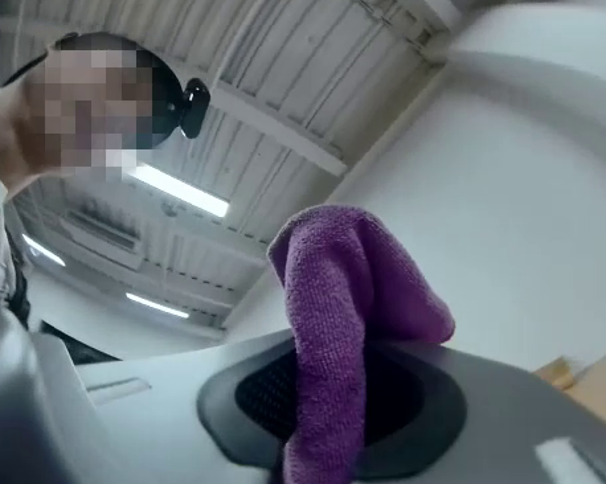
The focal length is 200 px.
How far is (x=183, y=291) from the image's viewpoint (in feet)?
10.602

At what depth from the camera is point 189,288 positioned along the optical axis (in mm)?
3304

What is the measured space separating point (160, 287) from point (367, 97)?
437.7cm

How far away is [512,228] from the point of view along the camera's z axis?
523 millimetres

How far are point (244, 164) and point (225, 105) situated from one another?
67.2cm

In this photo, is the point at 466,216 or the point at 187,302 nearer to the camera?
the point at 466,216

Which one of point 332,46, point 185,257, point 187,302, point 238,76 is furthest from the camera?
point 187,302

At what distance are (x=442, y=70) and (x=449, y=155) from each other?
0.728 m

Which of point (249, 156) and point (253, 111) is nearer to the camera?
point (253, 111)

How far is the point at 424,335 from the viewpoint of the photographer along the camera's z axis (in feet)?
0.257

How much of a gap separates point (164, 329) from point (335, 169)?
173.92 inches

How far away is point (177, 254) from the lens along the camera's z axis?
291.1cm

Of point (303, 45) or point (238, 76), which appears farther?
point (238, 76)

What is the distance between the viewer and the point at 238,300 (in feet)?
11.802

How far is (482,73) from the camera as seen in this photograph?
0.655 meters

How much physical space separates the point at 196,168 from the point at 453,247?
7.461 ft

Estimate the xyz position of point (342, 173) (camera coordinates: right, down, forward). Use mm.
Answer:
(332, -598, 1666)

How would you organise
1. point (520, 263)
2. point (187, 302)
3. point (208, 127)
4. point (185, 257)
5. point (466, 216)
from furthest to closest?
point (187, 302) > point (185, 257) > point (208, 127) > point (466, 216) > point (520, 263)

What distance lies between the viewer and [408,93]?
118.4 cm

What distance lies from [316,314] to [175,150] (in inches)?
91.36

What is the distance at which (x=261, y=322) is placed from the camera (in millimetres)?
2447

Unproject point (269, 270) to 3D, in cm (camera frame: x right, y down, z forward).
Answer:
(-42.0, 35.1, 249.8)

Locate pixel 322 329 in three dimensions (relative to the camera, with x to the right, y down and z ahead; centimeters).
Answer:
(0.6, 3.1, 6.7)
